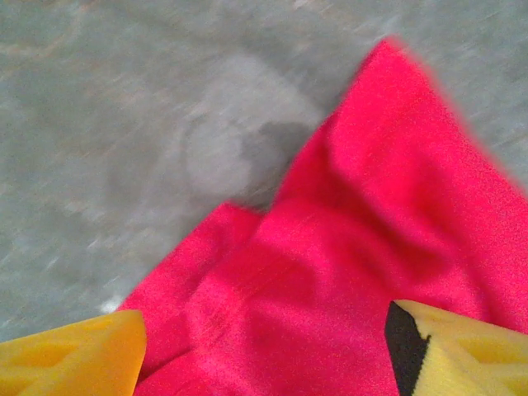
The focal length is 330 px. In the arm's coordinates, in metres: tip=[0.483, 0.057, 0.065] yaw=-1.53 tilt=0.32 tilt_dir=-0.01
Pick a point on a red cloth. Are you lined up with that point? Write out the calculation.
Red cloth: pixel (268, 304)
Where the gripper would land: (263, 270)
Offset right in the image: about 0.001 m
Offset up in the image: about -0.014 m
Image right, in the arm's axes = (cos(yaw), sin(yaw)) = (cos(-1.53), sin(-1.53)) = (0.041, -0.999)
Image up, in the arm's axes = (-sin(yaw), cos(yaw)) = (0.999, 0.041)
Move = offset right * image right + offset up * image up = 0.001 * (0.041, -0.999) + (-0.014) * (0.999, 0.041) = (-0.014, -0.002) m
New position = tip + move = (0.483, 0.057) + (-0.014, -0.002) = (0.469, 0.055) m
Length of the move = sqrt((-0.014)^2 + (-0.002)^2) = 0.014 m
Lined up (within 0.02 m)? 0.014 < 0.02, so yes
